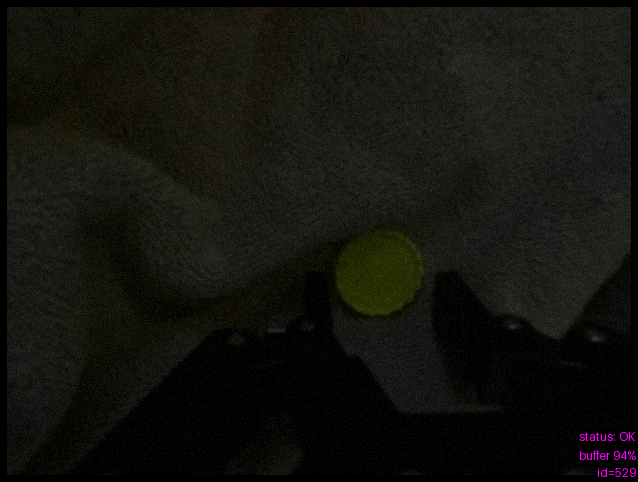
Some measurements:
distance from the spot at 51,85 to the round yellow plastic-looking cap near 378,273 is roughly 11.0 centimeters
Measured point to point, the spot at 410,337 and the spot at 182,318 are 7.9 centimeters apart.
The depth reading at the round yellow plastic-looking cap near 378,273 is 16.4 centimeters.
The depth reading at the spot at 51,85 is 10.5 centimeters.
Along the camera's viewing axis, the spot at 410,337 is 17.0 centimeters out.
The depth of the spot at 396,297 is 16.7 centimeters.
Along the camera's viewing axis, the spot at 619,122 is 16.9 centimeters out.
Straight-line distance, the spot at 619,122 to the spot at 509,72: 4.5 centimeters.
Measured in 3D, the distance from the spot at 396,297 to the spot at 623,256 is 7.9 centimeters.
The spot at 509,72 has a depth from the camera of 15.8 centimeters.
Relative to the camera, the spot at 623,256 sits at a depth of 16.9 centimeters.
